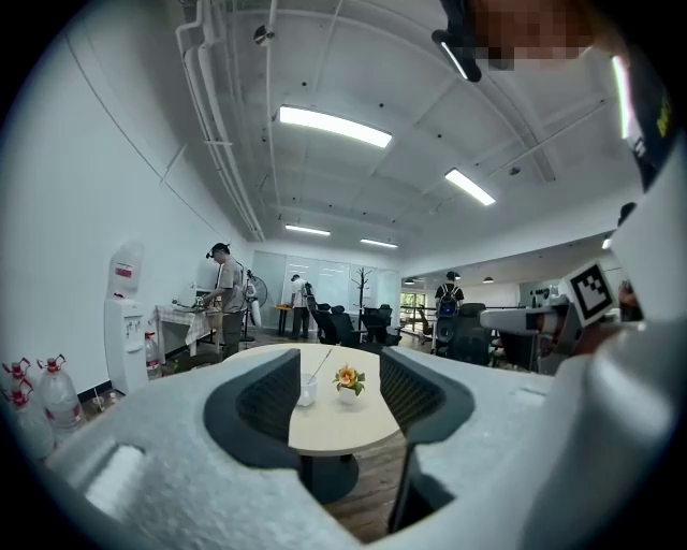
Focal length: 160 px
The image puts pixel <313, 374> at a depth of 0.73 meters.
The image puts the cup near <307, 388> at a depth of 0.48 meters.
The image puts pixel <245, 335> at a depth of 3.21 meters.
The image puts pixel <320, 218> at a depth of 5.10 meters.
